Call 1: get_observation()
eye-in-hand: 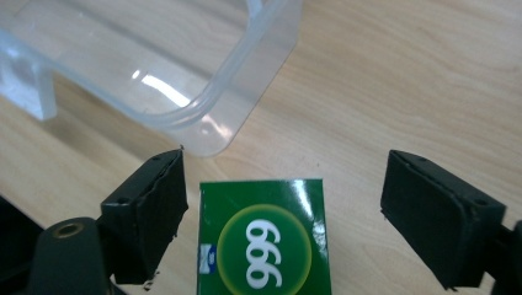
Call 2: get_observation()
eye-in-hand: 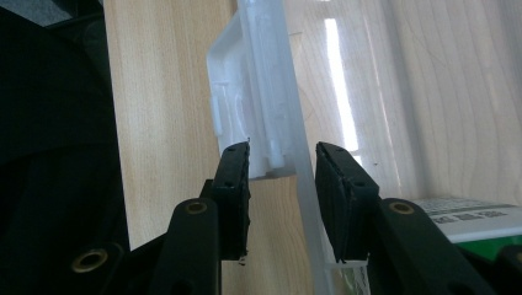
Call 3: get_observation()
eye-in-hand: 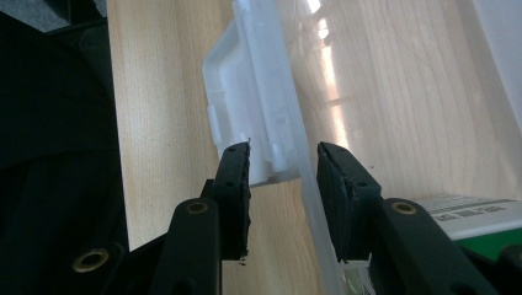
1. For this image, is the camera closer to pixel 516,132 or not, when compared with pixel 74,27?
yes
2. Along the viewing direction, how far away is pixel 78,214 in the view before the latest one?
8.9 inches
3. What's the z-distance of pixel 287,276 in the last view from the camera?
6.7 inches
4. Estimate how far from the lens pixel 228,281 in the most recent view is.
6.8 inches
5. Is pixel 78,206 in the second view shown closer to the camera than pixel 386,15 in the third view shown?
no
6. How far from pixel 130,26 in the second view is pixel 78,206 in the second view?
6.1 inches
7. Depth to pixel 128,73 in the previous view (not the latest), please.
7.7 inches
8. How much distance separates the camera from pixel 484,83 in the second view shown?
6.6 inches
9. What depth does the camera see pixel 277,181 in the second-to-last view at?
7.0 inches
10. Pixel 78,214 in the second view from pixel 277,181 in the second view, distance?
7.0 inches
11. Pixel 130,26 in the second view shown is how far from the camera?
7.8 inches
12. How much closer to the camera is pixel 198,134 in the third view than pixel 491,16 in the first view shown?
3.4 inches
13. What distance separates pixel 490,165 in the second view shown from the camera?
6.5 inches
